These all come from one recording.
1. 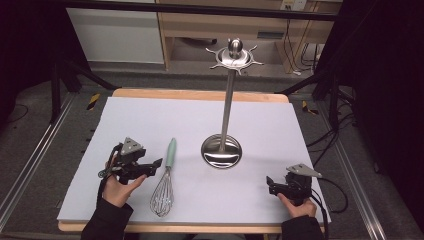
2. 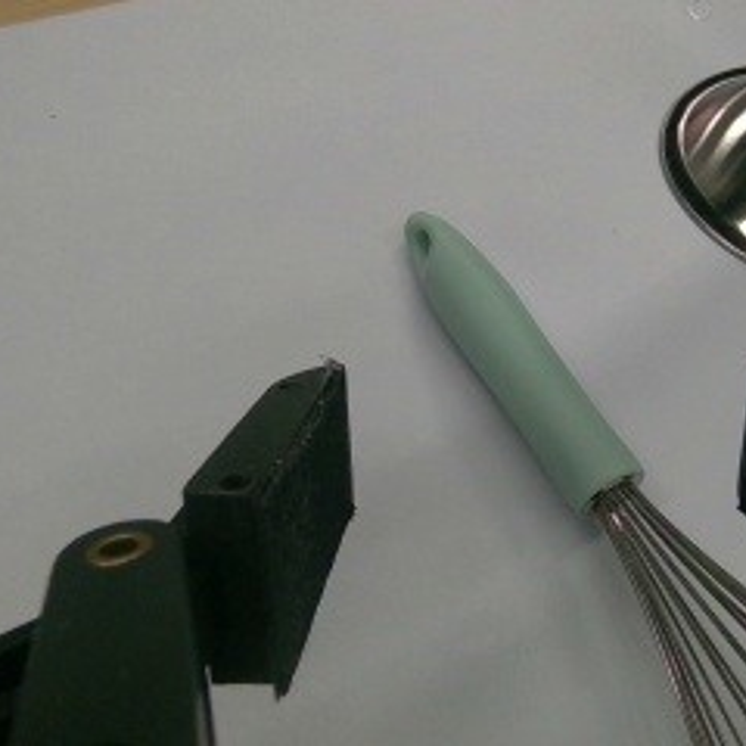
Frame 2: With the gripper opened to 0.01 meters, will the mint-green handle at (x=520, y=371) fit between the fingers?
No.
